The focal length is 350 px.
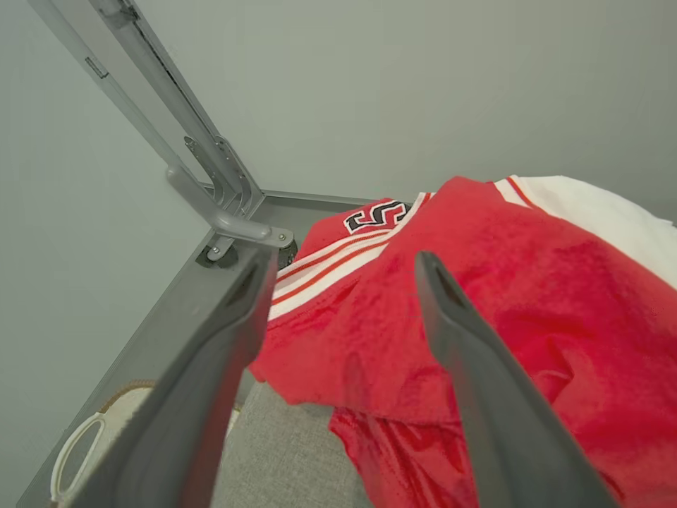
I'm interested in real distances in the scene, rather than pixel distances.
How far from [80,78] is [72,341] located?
1.381 ft

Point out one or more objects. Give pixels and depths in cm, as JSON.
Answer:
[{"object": "garment", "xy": [518, 318], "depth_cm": 16.3}, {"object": "grey metal frame leg", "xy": [215, 212], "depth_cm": 74.4}, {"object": "cream perforated basket", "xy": [77, 452], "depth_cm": 49.1}]

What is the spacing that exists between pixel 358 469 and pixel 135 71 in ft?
2.38

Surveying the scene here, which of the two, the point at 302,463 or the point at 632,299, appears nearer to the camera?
the point at 632,299

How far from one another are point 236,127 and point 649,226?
0.64 meters

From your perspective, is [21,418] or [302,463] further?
[21,418]

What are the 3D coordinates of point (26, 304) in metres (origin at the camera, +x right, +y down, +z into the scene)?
(-0.464, 0.076, 0.492)

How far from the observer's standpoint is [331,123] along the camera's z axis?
56.5cm

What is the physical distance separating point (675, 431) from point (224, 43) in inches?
24.74

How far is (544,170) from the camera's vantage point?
0.48 m

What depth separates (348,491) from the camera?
0.579 feet

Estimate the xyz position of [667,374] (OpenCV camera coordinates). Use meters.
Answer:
(0.129, 0.047, 0.132)

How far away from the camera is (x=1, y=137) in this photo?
43.3 centimetres

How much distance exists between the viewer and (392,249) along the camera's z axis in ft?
0.60

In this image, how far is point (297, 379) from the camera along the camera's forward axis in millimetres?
178

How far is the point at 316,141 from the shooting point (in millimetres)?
611

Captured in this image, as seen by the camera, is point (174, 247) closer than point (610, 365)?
No

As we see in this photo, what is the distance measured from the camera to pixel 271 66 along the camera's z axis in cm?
51.6
